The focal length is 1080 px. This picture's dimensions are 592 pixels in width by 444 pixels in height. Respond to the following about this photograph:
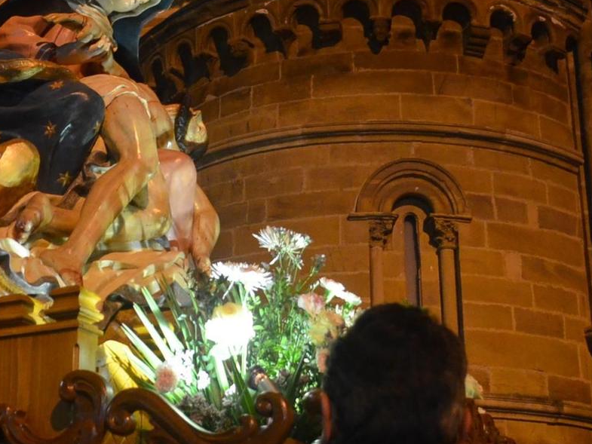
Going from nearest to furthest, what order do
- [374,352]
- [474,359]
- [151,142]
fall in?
[374,352]
[151,142]
[474,359]

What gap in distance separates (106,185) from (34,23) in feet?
3.12

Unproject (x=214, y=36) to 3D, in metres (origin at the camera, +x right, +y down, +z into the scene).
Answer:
(-0.92, -2.09, 12.10)

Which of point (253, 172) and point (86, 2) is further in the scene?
point (253, 172)

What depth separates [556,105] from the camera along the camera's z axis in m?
12.1

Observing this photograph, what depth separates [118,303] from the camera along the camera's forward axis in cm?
403

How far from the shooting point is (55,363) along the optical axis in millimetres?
2993

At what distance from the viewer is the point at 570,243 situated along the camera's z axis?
11.6 meters

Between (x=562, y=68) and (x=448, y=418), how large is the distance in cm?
1110

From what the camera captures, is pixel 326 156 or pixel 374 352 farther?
pixel 326 156

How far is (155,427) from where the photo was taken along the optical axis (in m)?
2.76

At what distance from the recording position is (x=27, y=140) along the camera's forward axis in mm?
4255

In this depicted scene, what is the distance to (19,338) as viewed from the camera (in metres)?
3.03

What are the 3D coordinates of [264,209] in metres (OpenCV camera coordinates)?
(-0.34, -0.13, 11.37)

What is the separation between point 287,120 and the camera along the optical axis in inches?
456

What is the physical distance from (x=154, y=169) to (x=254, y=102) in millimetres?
7709

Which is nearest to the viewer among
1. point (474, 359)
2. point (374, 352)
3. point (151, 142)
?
point (374, 352)

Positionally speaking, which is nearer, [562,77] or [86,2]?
[86,2]

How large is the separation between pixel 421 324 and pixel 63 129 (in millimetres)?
2694

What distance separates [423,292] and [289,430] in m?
8.54

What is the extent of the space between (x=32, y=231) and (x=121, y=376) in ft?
2.07

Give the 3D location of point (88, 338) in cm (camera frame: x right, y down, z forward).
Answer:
(-59, 33, 307)

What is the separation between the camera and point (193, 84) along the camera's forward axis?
1231 centimetres
